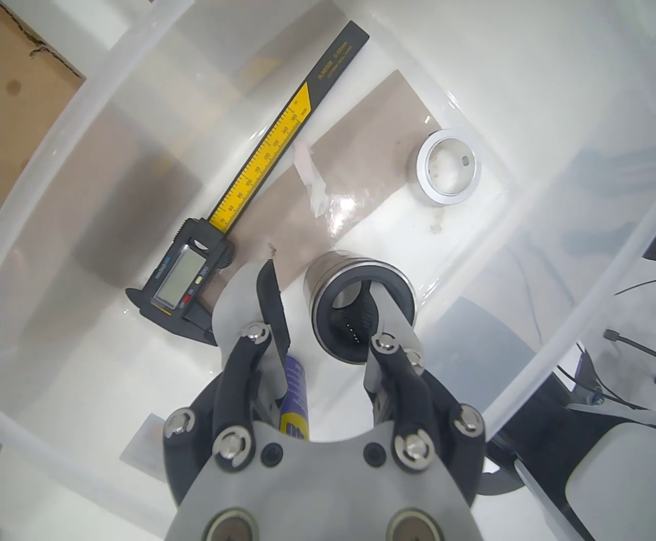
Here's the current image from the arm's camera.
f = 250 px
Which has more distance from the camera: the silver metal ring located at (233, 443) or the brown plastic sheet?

The brown plastic sheet

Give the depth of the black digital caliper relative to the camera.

Approx. 15.6 cm

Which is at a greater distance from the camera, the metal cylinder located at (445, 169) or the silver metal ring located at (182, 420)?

The metal cylinder

